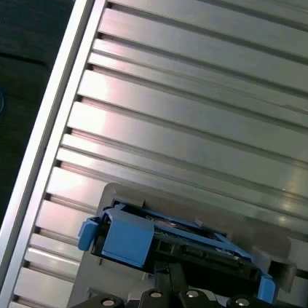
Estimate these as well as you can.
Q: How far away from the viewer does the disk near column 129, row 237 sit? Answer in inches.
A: 6.6 inches, roughly.
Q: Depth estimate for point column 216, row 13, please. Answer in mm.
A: Its depth is about 346 millimetres.
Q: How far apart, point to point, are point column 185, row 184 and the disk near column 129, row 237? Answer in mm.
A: Around 171 millimetres.
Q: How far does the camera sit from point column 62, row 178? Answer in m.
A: That's 0.331 metres.
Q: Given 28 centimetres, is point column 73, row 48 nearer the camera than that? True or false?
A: False.
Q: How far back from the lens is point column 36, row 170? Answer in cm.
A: I'd say 33.5 centimetres.
